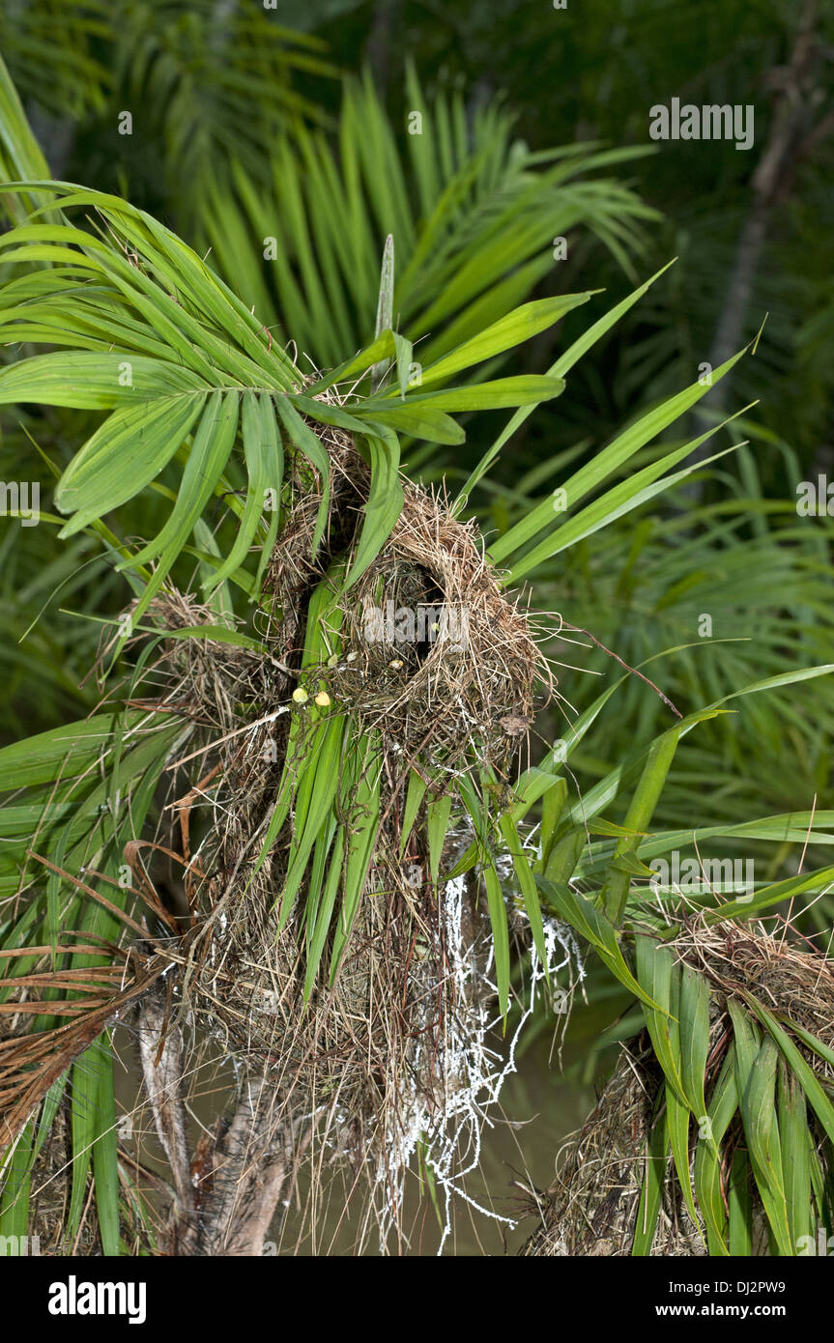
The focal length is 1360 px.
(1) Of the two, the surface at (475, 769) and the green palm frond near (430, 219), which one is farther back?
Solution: the green palm frond near (430, 219)
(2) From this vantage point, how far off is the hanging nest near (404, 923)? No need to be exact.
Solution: 0.75 m
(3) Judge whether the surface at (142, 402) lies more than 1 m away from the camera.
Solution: no
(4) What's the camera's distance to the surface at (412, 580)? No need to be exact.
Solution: 0.74 m
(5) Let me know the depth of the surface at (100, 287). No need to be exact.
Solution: 0.69 m
